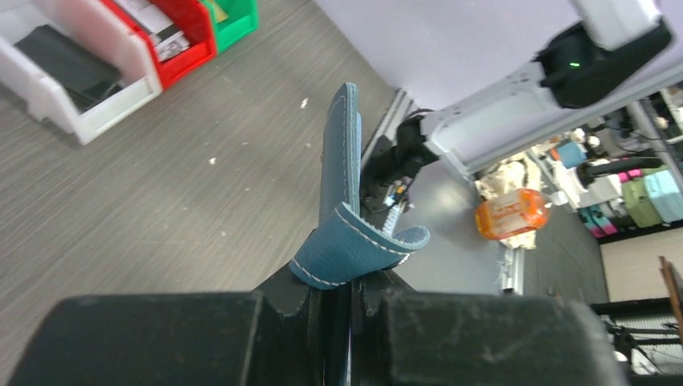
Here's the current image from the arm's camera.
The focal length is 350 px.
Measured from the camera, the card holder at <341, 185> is 10 centimetres away.
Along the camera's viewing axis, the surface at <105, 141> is 41 centimetres out.
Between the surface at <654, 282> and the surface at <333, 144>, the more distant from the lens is the surface at <654, 282>.
